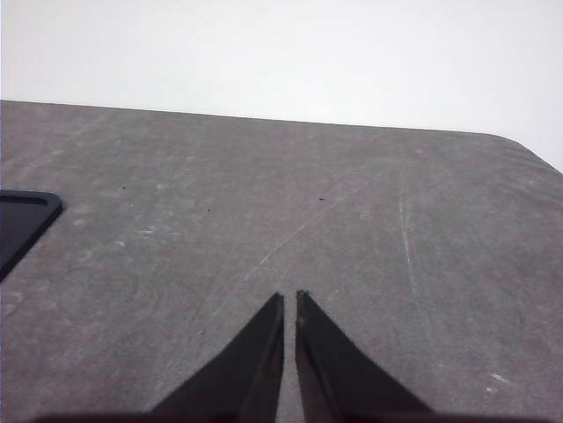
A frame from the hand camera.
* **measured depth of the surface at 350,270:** 35.7 cm.
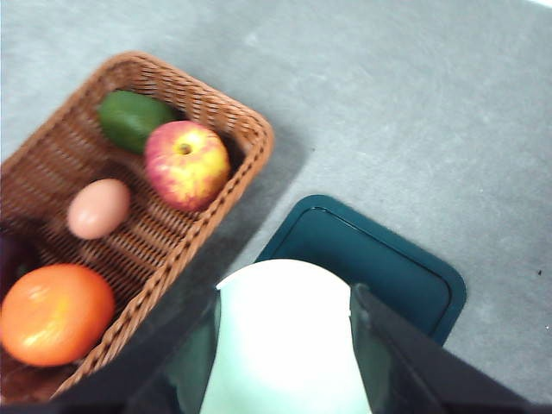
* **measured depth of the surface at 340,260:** 34.1 cm.
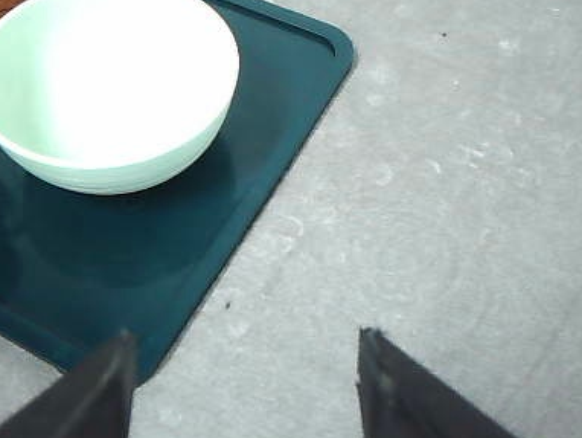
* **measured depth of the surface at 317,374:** 32.5 cm.
